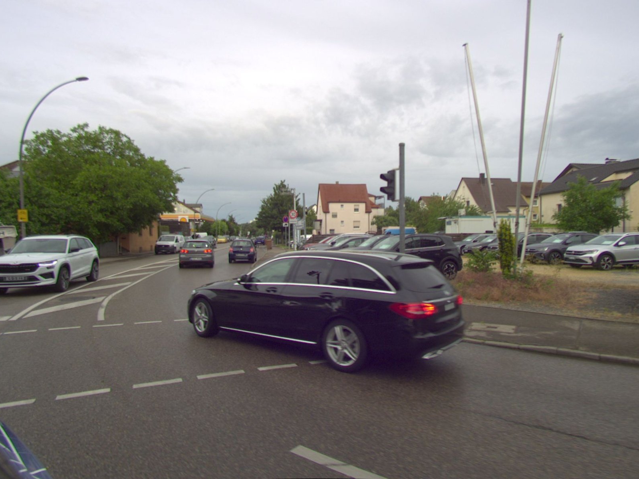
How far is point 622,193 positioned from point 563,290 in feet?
93.4

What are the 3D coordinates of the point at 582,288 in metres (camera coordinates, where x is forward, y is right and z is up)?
(10.74, 7.12, -1.28)

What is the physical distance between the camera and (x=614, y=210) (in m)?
31.3

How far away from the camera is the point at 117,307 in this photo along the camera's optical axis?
9.55 meters

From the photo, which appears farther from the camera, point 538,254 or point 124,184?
point 124,184

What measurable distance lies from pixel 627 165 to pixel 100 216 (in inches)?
1892

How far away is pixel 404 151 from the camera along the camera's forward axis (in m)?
7.91

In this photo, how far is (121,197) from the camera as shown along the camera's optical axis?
28.4 m

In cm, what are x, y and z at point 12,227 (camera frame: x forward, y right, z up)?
(2272, -1742, 68)

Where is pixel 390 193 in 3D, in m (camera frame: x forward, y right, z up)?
(8.15, 1.46, 0.92)

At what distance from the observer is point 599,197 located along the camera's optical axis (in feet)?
101

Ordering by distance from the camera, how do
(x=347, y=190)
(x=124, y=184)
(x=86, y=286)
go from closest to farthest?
(x=86, y=286) < (x=124, y=184) < (x=347, y=190)

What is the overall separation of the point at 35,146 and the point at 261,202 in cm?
3254

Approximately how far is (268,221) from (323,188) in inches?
763

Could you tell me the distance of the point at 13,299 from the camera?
1064cm

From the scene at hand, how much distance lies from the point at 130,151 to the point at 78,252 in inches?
889

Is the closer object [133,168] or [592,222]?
[592,222]

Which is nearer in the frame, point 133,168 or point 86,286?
point 86,286

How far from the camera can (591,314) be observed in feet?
24.8

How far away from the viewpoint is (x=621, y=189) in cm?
3562

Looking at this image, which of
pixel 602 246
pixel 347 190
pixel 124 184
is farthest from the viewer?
pixel 347 190

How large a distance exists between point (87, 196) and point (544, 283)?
2868cm

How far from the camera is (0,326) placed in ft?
24.2
